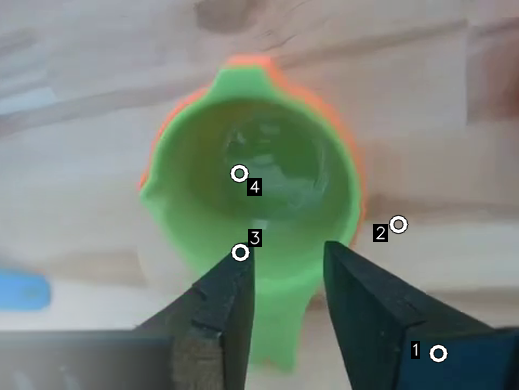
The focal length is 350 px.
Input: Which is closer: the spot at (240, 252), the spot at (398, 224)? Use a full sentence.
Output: In the comparison between the spot at (240, 252) and the spot at (398, 224), the closer to the camera is the spot at (240, 252).
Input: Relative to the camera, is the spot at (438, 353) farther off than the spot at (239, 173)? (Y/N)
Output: N.
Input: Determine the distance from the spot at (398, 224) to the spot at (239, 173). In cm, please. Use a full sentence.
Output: The segment joining the spot at (398, 224) and the spot at (239, 173) has a length of 8.6 cm.
